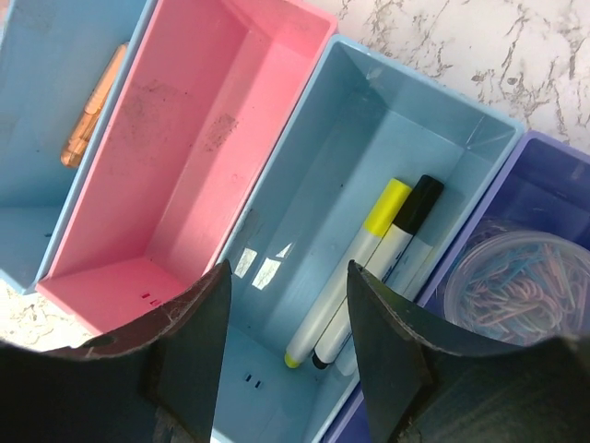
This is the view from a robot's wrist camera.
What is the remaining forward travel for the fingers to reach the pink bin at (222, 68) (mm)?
~119 mm.
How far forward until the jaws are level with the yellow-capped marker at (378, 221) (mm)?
~40 mm.
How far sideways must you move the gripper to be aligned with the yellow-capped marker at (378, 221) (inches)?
1.8 in to the right.
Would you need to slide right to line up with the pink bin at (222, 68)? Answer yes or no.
No.
